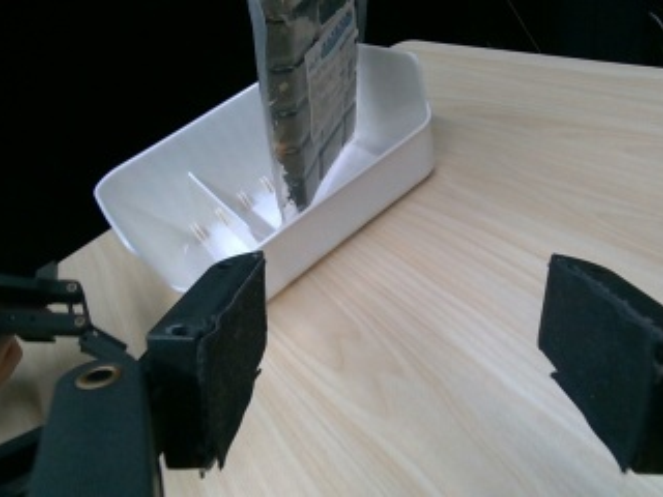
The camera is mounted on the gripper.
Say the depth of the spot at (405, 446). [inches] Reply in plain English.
As far as I can tell, the spot at (405, 446) is 8.7in from the camera.

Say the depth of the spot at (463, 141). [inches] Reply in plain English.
As far as I can tell, the spot at (463, 141) is 15.0in from the camera.

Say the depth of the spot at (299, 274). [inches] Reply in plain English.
As far as I can tell, the spot at (299, 274) is 12.8in from the camera.

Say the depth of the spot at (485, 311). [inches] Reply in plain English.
As far as I can tell, the spot at (485, 311) is 10.1in from the camera.

